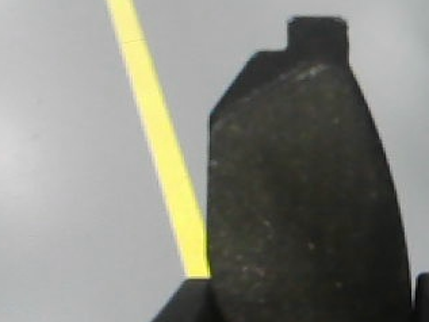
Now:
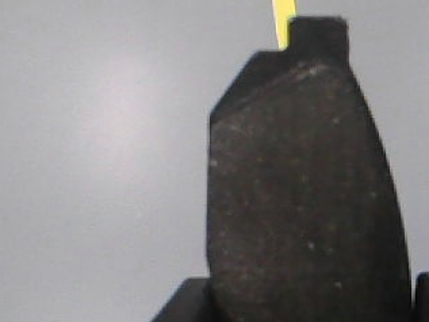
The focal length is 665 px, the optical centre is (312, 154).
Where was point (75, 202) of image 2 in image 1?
[74, 203]
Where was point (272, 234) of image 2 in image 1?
moved
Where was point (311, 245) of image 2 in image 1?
moved
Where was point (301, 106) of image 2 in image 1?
moved
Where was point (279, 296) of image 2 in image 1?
moved
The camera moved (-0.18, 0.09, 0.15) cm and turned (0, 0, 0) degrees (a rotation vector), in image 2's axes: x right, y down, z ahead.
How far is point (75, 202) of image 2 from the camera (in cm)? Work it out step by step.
In image 1: (74, 203)
Lens distortion: small
Without the rotation = (74, 203) rotated by (0, 0, 0) degrees = (74, 203)
Disparity in x = 74 - 75 = -1 px, too small to triangulate
Estimated depth ≈ 121.3 cm
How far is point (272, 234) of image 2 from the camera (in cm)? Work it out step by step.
In image 1: it moved, so can't triangulate
Estimated depth ≈ 10.6 cm
